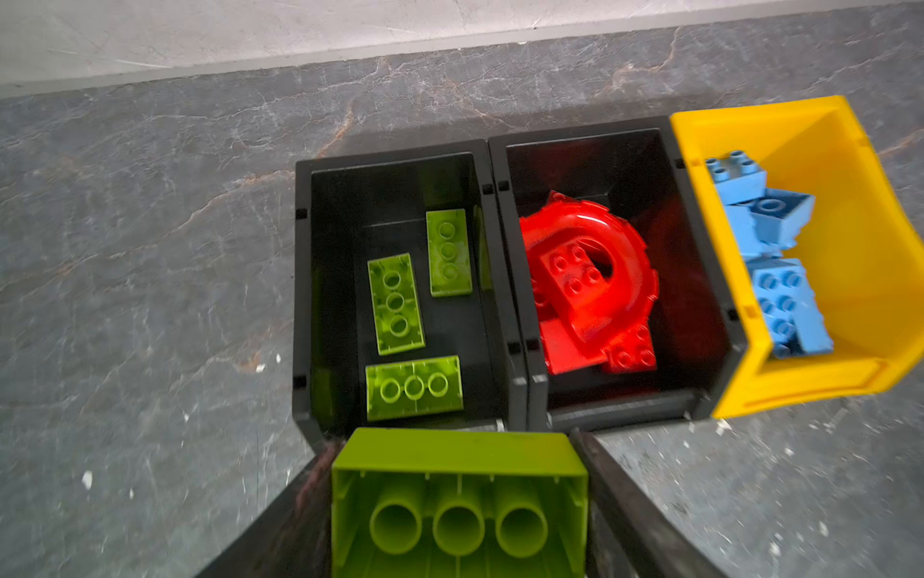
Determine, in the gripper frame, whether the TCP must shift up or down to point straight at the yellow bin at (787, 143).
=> You'd move up.
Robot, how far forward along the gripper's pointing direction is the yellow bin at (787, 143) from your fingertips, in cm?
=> 18.6 centimeters from the fingertips.
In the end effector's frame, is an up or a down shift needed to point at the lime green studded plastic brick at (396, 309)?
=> The gripper should go down.
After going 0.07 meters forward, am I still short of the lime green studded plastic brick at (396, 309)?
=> yes
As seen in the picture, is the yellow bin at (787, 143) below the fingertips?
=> No.
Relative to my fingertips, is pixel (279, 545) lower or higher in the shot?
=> Pixel (279, 545) is lower in the shot.
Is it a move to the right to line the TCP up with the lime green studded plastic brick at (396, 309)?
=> no
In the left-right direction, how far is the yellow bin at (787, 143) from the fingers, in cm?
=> Should be 24.0 centimeters right.
